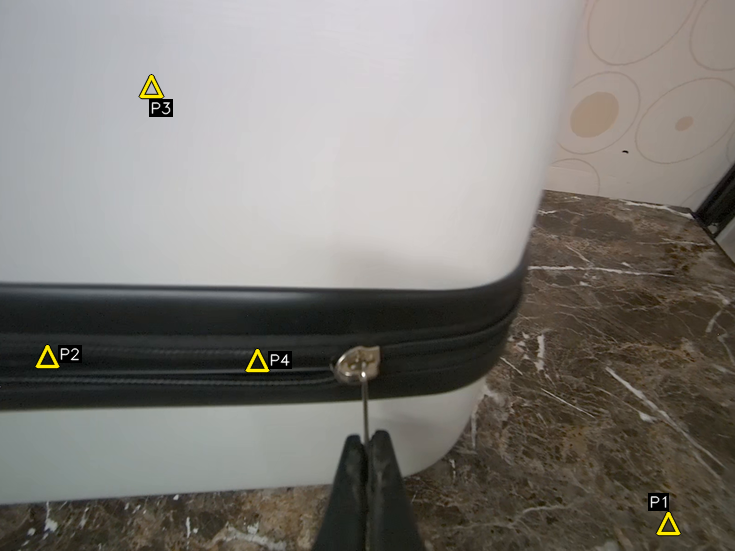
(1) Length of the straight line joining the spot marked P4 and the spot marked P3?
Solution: My estimate is 0.07 meters.
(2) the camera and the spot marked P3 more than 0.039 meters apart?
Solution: yes
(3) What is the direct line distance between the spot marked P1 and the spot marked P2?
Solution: 0.33 meters
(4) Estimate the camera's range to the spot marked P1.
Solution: 0.20 meters, roughly.
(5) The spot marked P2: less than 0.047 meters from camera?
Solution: no
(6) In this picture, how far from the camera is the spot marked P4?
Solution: It's 0.10 meters away.
